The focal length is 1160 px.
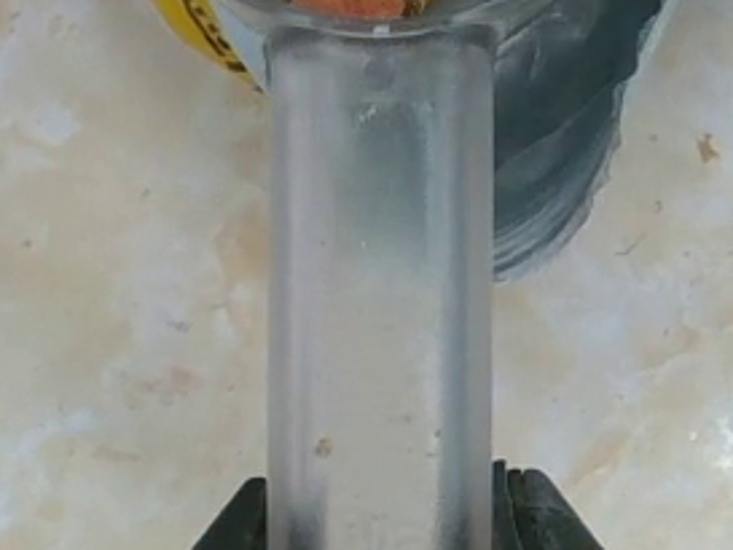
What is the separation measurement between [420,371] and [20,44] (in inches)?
10.29

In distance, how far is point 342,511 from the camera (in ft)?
0.391

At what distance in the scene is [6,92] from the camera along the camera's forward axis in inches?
13.46

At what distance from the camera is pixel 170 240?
0.329 meters

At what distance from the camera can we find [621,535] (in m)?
0.305

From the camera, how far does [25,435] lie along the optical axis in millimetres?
311

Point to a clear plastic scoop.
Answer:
[379,376]

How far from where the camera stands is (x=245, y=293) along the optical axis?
1.064 ft

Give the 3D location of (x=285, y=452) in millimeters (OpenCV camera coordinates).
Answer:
(-8, 19, 122)

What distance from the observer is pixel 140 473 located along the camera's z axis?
0.309 m

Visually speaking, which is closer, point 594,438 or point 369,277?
point 369,277

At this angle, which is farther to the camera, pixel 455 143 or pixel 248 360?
pixel 248 360

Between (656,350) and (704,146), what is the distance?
64mm

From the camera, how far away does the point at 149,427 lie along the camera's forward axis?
1.025ft

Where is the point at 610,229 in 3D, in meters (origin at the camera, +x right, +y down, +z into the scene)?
(0.070, -0.013, 0.331)

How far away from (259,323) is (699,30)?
159 millimetres

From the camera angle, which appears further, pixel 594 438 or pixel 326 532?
pixel 594 438

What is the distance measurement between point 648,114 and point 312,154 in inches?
9.34
